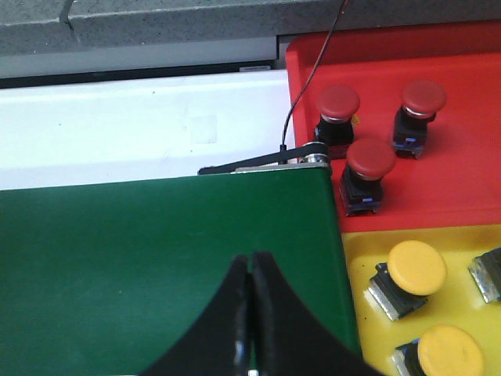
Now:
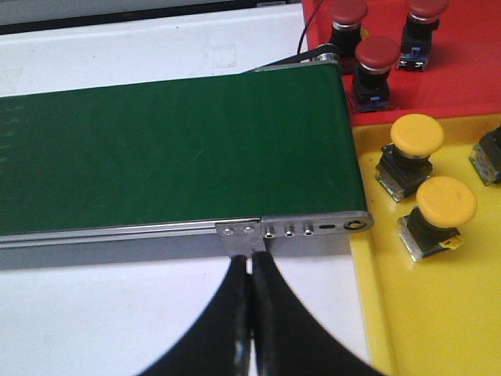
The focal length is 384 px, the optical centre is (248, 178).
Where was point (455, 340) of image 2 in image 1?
out of view
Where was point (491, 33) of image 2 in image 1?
[486, 115]
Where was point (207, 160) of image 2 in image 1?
[180, 288]
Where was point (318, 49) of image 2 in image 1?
[306, 148]
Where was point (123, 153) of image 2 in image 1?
[84, 277]
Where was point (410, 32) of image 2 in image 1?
[403, 122]
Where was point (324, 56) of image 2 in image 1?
[313, 156]
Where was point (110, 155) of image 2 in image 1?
[69, 278]
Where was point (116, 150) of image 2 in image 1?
[76, 272]
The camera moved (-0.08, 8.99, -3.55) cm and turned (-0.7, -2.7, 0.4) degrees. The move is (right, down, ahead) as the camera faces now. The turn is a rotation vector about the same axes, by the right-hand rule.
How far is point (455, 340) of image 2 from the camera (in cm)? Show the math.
Match in image 1: out of view, so can't triangulate
Depth ≈ 28.6 cm
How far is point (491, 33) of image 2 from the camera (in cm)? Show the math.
Match in image 1: (486, 115)
Lens distortion: small
Corrected for the turn = (486, 115) rotated by (0.7, 2.7, -0.4) degrees = (512, 106)
Parallax in y = 106 − 33 = 73 px
Pixels from centre = 106 − 178 = -72 px
Depth = (focal length × move down − pixels from centre × move ahead) ÷ parallax = (384 × 8.99 − (-72) × (-3.55)) ÷ 73 = (3452.16 − 255.6) ÷ 73 = 3196.56 ÷ 73 = 43.8 cm
